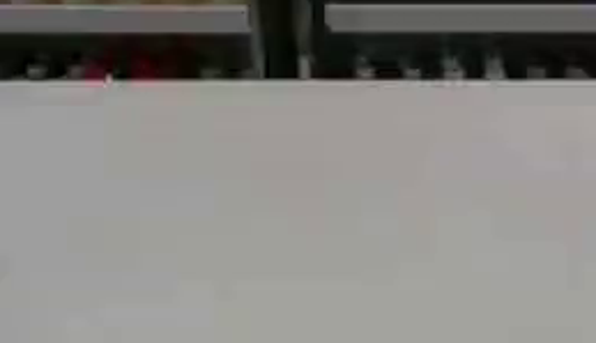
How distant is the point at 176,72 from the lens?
1304 millimetres

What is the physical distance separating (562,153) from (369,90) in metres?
0.18

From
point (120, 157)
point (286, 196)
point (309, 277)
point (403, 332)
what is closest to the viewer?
point (403, 332)

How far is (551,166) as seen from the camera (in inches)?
19.48

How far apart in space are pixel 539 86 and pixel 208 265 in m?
0.35

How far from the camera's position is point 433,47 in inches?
52.10

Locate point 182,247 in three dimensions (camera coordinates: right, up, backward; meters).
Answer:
(-0.061, -0.042, -0.436)

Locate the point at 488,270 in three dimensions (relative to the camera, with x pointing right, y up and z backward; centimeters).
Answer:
(10.1, -5.2, -39.0)

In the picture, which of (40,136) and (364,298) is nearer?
(364,298)

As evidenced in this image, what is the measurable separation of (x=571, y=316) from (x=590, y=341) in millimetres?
20

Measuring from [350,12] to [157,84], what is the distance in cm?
51.2

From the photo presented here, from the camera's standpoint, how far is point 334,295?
383 millimetres

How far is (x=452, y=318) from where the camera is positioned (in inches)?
14.02

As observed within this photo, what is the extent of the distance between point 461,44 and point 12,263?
1021mm

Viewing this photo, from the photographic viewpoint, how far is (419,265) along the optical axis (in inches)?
15.76

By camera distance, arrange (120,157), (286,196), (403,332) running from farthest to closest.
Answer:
(120,157), (286,196), (403,332)

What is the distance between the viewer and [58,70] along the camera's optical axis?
139.3 centimetres

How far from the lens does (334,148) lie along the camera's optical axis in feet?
1.76

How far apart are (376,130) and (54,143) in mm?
224

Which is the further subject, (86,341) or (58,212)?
(58,212)

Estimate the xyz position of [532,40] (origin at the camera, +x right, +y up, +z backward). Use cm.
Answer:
(41.3, 23.2, -130.6)

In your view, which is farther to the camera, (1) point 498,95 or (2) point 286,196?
(1) point 498,95

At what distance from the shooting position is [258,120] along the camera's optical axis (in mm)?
593
